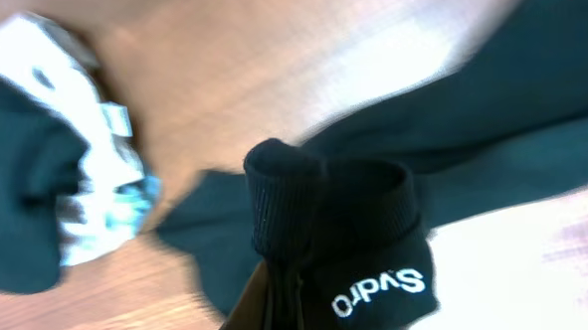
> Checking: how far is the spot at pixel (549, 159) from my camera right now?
Around 31.2 cm.
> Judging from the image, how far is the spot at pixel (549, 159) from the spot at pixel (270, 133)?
Around 28.8 cm.
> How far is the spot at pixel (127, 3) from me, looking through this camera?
Around 39.6 cm.
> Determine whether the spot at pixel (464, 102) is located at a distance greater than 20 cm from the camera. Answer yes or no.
Yes.
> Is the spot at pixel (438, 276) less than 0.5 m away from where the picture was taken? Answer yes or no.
Yes.
